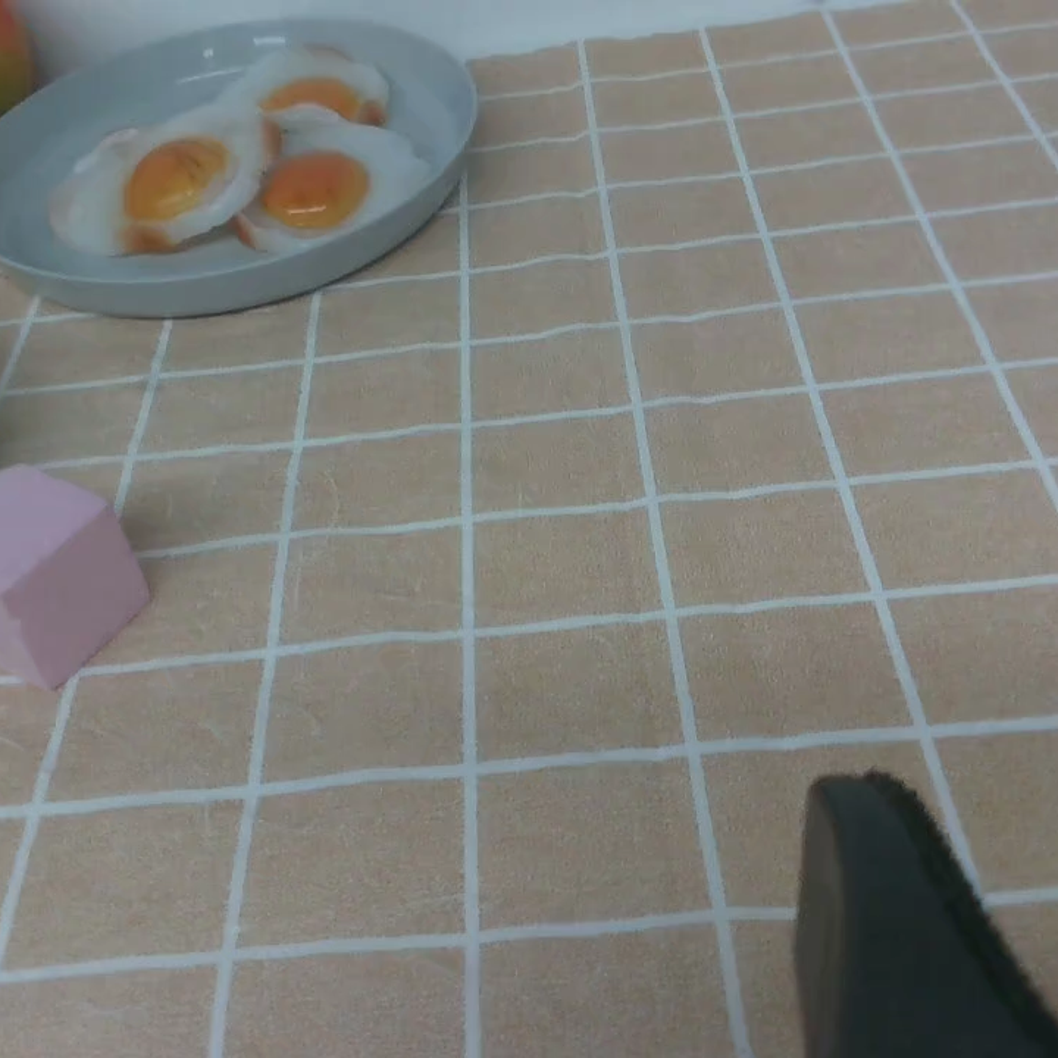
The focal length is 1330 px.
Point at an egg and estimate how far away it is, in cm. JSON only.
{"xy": [348, 171], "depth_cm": 46.0}
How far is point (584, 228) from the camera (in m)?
0.440
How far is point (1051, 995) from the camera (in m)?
0.237
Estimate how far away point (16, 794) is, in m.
0.299
